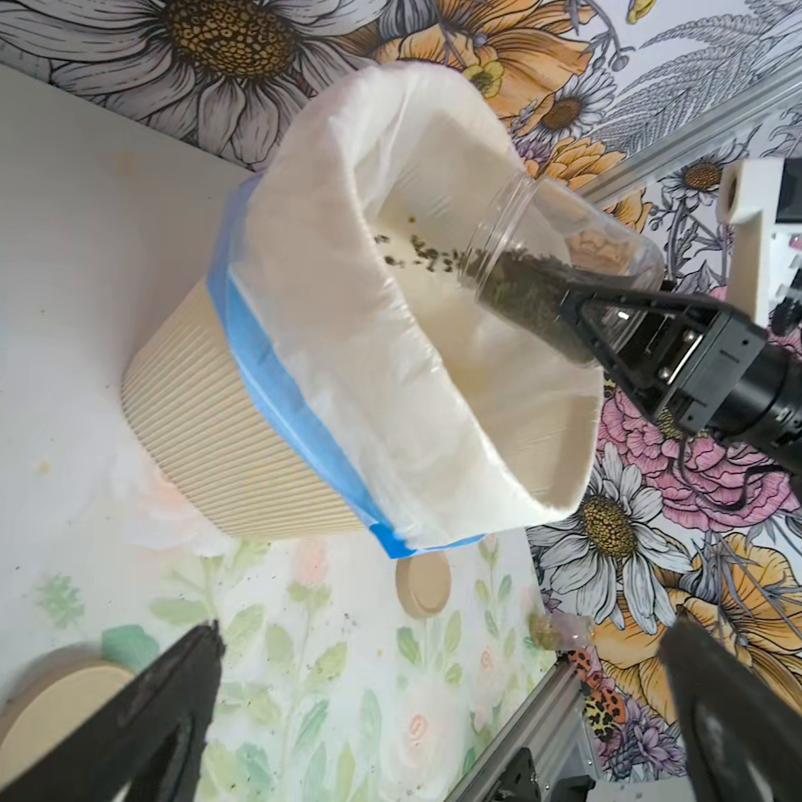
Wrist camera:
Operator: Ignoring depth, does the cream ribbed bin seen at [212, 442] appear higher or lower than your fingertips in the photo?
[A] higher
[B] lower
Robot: A
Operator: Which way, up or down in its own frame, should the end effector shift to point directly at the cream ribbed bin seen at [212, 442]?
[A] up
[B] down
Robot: B
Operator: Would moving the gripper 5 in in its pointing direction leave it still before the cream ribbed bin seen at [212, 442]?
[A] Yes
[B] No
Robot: A
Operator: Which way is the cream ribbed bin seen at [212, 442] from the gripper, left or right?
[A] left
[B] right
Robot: A
